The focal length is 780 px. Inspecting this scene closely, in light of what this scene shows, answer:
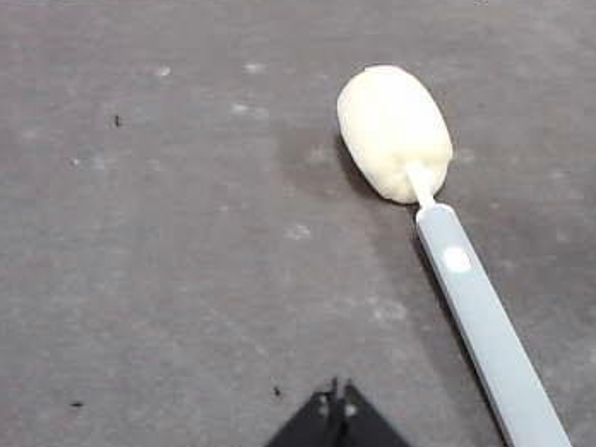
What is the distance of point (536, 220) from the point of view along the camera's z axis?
389 millimetres

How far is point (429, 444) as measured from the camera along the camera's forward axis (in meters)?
0.26

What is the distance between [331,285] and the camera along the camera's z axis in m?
0.34

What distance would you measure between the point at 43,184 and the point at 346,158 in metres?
0.17

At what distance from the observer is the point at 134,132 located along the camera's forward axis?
1.553ft

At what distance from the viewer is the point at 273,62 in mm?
570

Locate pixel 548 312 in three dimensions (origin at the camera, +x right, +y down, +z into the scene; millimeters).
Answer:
(107, 38, 325)

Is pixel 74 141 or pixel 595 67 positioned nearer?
pixel 74 141

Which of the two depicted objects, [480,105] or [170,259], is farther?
[480,105]

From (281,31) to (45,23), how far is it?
0.19 meters

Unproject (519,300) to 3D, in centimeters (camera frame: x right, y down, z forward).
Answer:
(9.6, 3.3, 33.3)

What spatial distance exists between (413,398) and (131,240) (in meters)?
0.16

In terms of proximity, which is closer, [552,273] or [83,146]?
[552,273]

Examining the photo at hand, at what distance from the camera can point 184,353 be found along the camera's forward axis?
30.5 cm

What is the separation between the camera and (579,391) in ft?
0.94

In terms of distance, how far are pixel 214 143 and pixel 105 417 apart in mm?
220

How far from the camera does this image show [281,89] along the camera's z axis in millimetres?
528

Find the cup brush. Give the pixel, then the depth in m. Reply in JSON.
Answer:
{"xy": [470, 288], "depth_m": 0.307}
